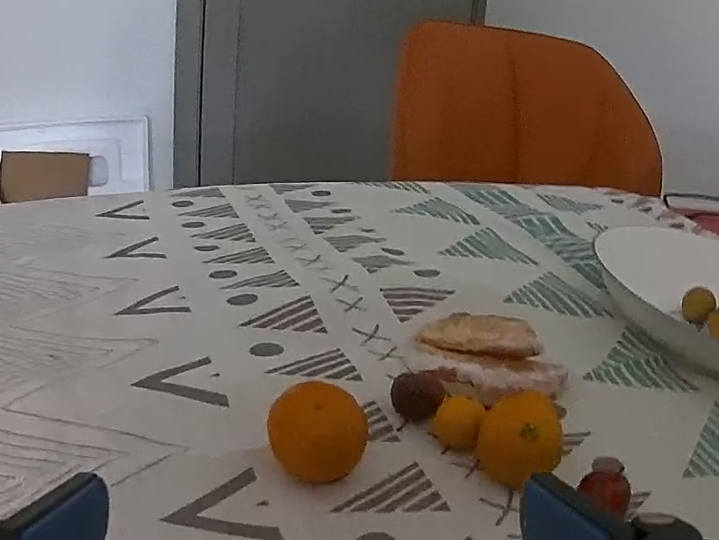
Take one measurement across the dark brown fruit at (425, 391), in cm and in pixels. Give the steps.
Actual size ≈ 2.7 cm
Edge pixels: (393, 408), (443, 383)
Apparent size = √((443 − 393)² + (408 − 383)²) = 56 px
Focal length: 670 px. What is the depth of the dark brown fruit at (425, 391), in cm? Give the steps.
Depth = focal length × actual size ÷ apparent size = 670 × 2.7 ÷ 56 = 32.3 cm
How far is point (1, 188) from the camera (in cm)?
156.1
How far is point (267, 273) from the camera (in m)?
0.44
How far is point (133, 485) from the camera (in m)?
0.26
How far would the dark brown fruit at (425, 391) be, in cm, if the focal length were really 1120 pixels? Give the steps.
Depth = focal length × actual size ÷ apparent size = 1120 × 2.7 ÷ 56 = 54.0 cm
